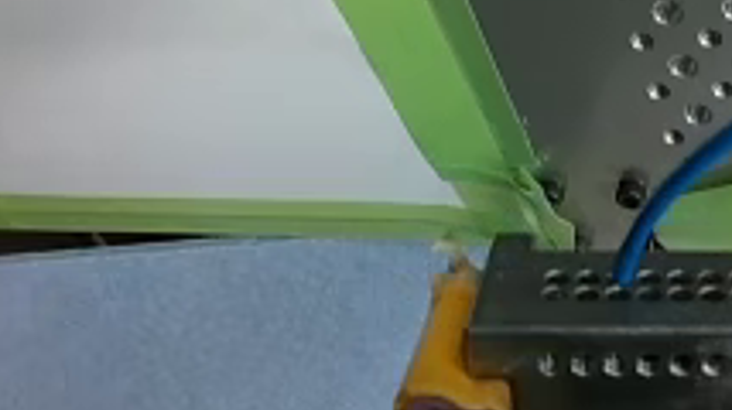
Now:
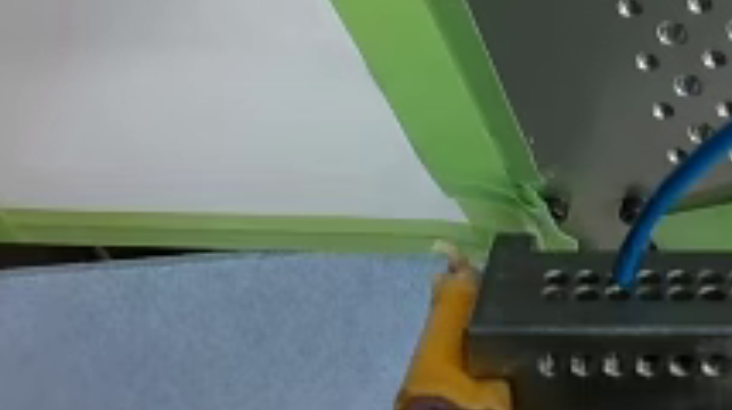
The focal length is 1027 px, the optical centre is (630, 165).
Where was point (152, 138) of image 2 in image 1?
[145, 122]
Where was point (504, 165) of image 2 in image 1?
[500, 148]
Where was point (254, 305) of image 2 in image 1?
[250, 291]
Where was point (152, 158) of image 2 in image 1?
[145, 143]
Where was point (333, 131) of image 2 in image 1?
[327, 114]
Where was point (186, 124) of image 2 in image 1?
[179, 108]
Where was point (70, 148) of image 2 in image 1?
[63, 133]
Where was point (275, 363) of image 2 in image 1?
[272, 349]
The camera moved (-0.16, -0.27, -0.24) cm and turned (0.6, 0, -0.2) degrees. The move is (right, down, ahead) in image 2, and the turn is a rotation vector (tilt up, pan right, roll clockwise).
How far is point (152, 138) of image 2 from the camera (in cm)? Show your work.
Match in image 1: (145, 122)
Lens distortion: small
Without the rotation = (145, 122) rotated by (-0.6, 0, 0.2) degrees = (145, 131)
Shift in x = 145 − 152 = -7 px, too small to triangulate
Estimated depth ≈ 39.5 cm
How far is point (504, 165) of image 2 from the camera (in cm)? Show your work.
Match in image 1: (500, 148)
Lens distortion: small
Without the rotation = (500, 148) rotated by (-0.6, 0, 0.2) degrees = (500, 158)
Shift in y = 158 − 165 = -7 px, too small to triangulate
Estimated depth ≈ 35.8 cm
